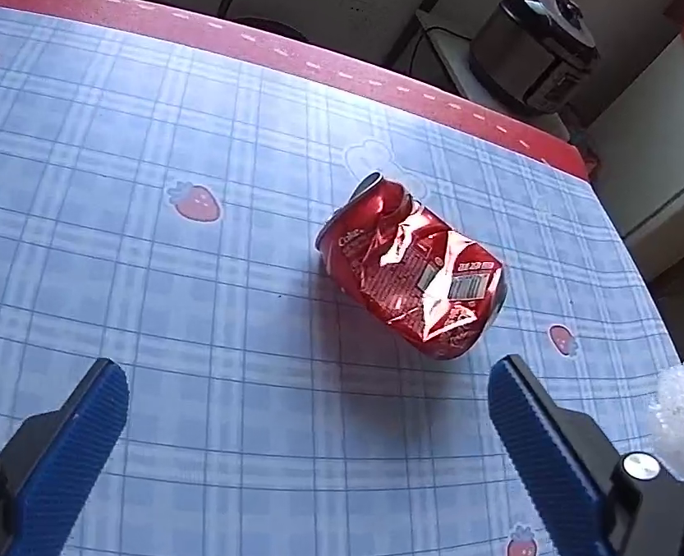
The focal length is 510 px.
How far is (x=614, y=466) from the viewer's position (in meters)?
0.07

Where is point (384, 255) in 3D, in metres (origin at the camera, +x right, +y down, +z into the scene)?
(0.022, -0.012, 0.263)

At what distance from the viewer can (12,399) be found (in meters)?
0.18

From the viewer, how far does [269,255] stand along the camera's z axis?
274 millimetres

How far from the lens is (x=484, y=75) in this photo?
43.83 inches

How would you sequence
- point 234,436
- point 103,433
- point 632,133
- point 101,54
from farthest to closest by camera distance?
point 632,133 → point 101,54 → point 234,436 → point 103,433

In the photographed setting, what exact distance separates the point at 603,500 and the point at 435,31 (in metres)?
1.32

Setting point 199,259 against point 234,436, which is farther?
point 199,259

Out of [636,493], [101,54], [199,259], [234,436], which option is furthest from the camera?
[101,54]

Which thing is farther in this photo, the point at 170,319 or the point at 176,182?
the point at 176,182

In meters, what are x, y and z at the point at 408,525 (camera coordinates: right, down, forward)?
(0.035, 0.125, 0.233)

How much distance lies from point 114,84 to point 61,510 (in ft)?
0.93

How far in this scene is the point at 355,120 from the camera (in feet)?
1.18

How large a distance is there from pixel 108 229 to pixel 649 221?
161.8 centimetres

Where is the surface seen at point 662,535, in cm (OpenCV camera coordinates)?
(4.6, 3.8, 5.6)

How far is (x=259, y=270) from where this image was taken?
26.6cm

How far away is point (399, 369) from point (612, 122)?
165.4 cm

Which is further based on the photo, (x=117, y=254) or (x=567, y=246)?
(x=567, y=246)

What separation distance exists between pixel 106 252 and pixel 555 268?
0.33 m

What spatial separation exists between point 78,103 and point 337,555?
0.28 m

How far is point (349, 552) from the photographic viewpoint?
0.21m

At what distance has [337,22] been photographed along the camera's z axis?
1.25 meters

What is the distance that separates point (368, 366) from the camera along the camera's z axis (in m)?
0.27
